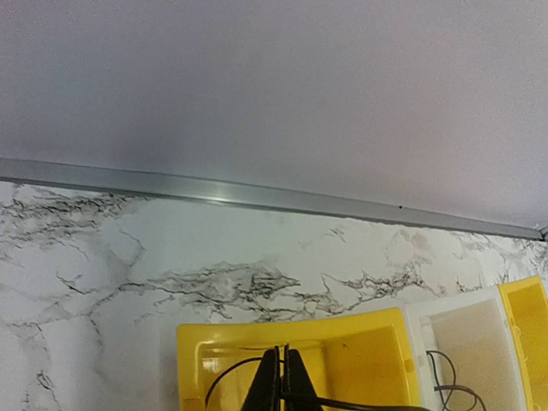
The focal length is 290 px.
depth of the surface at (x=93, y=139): 20.2 centimeters
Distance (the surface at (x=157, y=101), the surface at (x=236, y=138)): 6.8 centimeters
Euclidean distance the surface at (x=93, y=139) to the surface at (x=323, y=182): 21.4 centimeters
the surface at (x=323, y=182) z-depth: 27.9 centimeters
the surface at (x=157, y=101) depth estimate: 18.2 centimeters
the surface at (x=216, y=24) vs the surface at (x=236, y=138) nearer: the surface at (x=216, y=24)
